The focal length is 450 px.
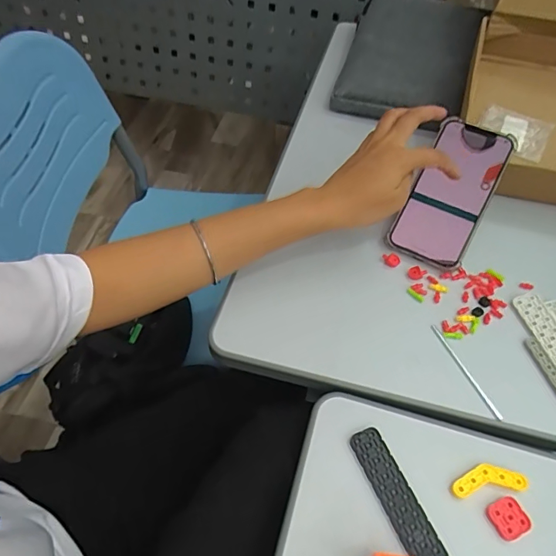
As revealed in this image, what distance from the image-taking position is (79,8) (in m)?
1.23

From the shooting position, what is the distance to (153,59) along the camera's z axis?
1217 mm

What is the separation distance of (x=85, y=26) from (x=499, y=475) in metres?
1.30

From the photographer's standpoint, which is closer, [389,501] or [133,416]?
[389,501]

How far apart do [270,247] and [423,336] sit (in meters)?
0.17

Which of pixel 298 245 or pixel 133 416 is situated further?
pixel 133 416

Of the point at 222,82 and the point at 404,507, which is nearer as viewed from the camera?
the point at 404,507

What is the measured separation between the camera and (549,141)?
591 millimetres

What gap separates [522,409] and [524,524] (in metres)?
0.09

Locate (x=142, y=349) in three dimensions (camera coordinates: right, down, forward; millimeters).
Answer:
(-198, 104, 664)

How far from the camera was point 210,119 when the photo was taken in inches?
65.43

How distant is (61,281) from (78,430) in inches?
13.11

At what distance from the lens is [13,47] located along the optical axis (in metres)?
0.64

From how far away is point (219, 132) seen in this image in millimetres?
1728

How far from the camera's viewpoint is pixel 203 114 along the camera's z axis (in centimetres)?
163.5

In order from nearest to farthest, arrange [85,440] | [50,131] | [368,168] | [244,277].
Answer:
[368,168] < [244,277] < [85,440] < [50,131]

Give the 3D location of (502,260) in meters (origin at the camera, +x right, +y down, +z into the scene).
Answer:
(0.242, -0.019, 0.488)

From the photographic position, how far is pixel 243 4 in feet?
3.56

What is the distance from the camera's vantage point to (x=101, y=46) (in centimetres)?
116.1

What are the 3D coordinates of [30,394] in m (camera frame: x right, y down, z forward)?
(-0.548, 0.258, 1.006)

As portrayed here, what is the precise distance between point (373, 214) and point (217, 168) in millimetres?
1347

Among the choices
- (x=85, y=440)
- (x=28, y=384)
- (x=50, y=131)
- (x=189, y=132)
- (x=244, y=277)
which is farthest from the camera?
(x=189, y=132)

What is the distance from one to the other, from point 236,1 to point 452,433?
108.6cm
